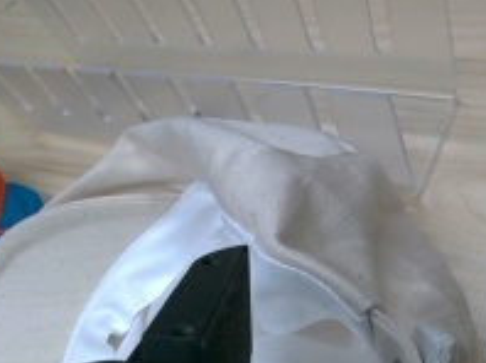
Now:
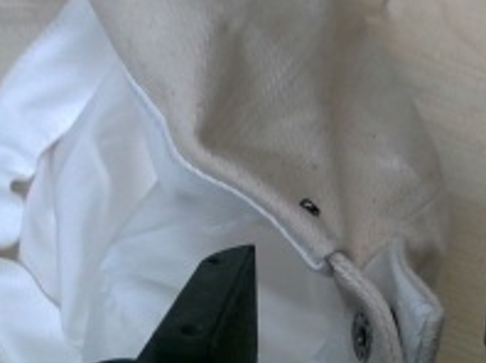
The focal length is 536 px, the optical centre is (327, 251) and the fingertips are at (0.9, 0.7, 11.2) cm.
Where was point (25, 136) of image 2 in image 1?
[127, 299]
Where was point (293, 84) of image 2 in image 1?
[345, 220]
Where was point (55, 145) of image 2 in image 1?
[148, 307]
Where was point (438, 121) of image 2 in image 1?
[466, 281]
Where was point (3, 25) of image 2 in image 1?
[128, 217]
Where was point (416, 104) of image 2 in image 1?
[445, 261]
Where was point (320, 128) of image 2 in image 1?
[364, 252]
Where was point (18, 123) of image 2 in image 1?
[123, 290]
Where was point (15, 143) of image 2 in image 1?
[118, 305]
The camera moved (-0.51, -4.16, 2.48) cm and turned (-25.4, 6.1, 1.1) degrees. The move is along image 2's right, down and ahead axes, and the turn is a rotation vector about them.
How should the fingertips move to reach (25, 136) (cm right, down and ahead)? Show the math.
Same point in image 1: (127, 299)
Lens distortion: small
With the camera's turn undone = (127, 299) rotated by (25.4, -6.1, -1.1) degrees = (42, 54)
Disparity in y = 54 - 136 = -82 px
Pixels from centre = 54 - 251 = -197 px
Depth = (focal length * move down - pixels from centre * move ahead) / disparity = (536 * (-4.16) - (-197) * 2.48) / (-82) = (-2229.76 - (-488.56)) / (-82) = -1741.2 / (-82) = 21.2 cm
Right of the camera ~ -12.1 cm
Down from the camera ~ -4.6 cm
From the fingertips = (right, down, depth) - fingertips = (-12.1, -4.6, 21.2) - (0.9, 0.7, 11.2) = (-13.0, -5.3, 10.0) cm
Between the fingers? no
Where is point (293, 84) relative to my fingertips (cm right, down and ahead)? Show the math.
Same point in image 1: (345, 220)
Lens distortion: small
With the camera's turn undone = (345, 220) rotated by (25.4, -6.1, -1.1) degrees = (282, -43)
Disparity in y = -43 - 84 = -127 px
Pixels from centre = -43 - 251 = -294 px
Depth = (focal length * move down - pixels from centre * move ahead) / disparity = (536 * (-4.16) - (-294) * 2.48) / (-127) = (-2229.76 - (-729.12)) / (-127) = -1500.64 / (-127) = 11.8 cm
Right of the camera = (x - centre x) * depth / focal length = (293 - 327) * 11.8 / 536 = -0.7 cm
Down from the camera = (y - centre y) * depth / focal length = (84 - 251) * 11.8 / 536 = -3.7 cm
From the fingertips = (right, down, depth) - fingertips = (-0.7, -3.7, 11.8) - (0.9, 0.7, 11.2) = (-1.6, -4.4, 0.6) cm
Between the fingers? no
